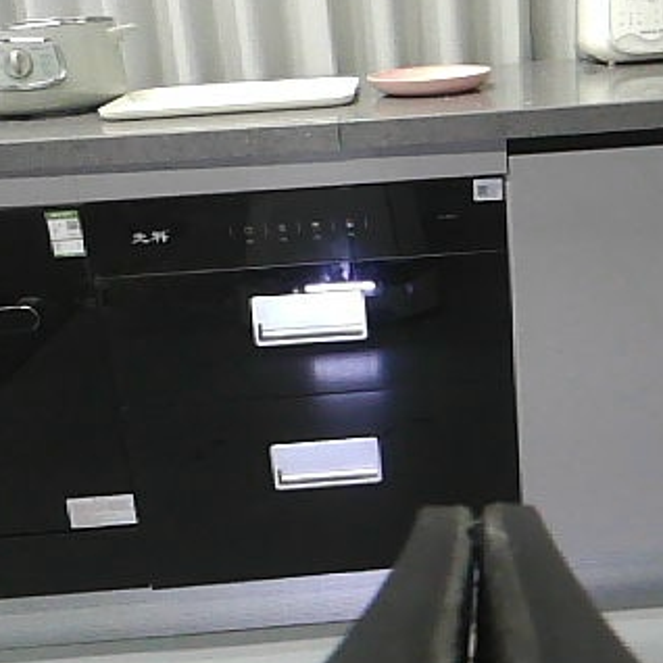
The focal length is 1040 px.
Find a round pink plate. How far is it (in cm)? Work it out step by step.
Position in the image: (426, 80)
Opposite edges: (367, 80), (484, 80)
Span in the image = 484 − 367 = 117 px
Physical span ≈ 18.0 cm
Distance from the camera = focal length × physical span / span in the image = 1040 × 18.0 / 117 = 160.0 cm
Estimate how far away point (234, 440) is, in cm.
155.4
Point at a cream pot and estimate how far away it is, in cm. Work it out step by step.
Position in the image: (32, 65)
Opposite edges: (33, 19), (41, 113)
Span in the image = √((41 − 33)² + (113 − 19)²) = 94 px
Physical span ≈ 14.0 cm
Distance from the camera = focal length × physical span / span in the image = 1040 × 14.0 / 94 = 154.9 cm
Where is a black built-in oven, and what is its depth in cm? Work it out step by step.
Position in the image: (309, 340)
Opposite edges: (121, 395), (512, 365)
Span in the image = √((512 − 121)² + (395 − 365)²) = 392 px
Physical span ≈ 57.1 cm
Distance from the camera = focal length × physical span / span in the image = 1040 × 57.1 / 392 = 151.5 cm
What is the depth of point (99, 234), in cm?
143.2
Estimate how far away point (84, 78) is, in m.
1.573
